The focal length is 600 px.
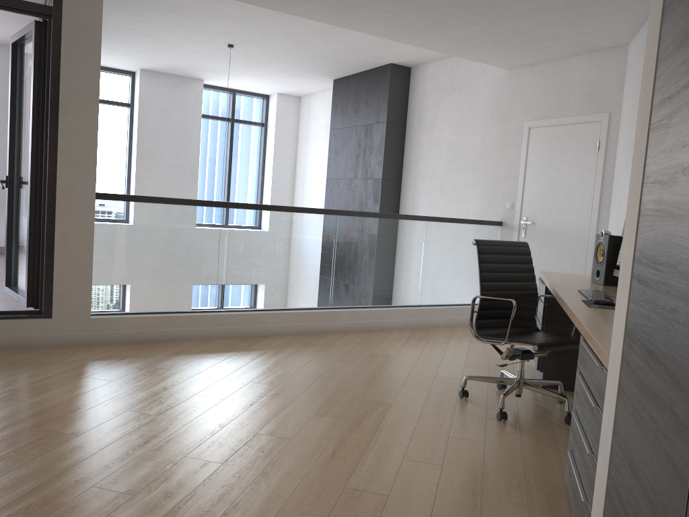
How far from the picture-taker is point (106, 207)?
14.3ft

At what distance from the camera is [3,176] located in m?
8.40

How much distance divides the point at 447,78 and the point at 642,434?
641cm

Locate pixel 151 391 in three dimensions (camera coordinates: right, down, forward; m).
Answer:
(-1.11, 0.76, 3.41)

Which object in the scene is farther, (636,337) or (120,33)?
(120,33)

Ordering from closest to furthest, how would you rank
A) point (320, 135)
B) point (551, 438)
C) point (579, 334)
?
point (551, 438)
point (579, 334)
point (320, 135)

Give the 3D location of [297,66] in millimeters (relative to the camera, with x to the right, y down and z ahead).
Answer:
(-647, -2647, 8250)

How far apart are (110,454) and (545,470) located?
194 cm

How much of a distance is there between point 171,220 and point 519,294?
2.62 m

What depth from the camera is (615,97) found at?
206 inches

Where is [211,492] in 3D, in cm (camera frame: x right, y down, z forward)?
(-51, 90, 230)

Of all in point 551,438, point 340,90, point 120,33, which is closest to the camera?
point 551,438

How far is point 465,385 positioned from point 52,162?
10.3ft

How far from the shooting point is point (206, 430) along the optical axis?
2902 millimetres

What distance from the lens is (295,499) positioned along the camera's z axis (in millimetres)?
2290

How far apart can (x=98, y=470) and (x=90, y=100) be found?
2.71m

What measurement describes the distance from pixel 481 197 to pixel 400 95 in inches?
78.6

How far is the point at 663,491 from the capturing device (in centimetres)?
114

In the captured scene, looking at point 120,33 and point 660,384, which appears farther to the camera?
point 120,33

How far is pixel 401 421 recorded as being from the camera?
324cm

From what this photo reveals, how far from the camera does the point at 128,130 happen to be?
953 centimetres

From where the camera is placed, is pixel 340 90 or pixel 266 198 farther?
pixel 266 198

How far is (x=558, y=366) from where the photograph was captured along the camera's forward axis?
4052mm
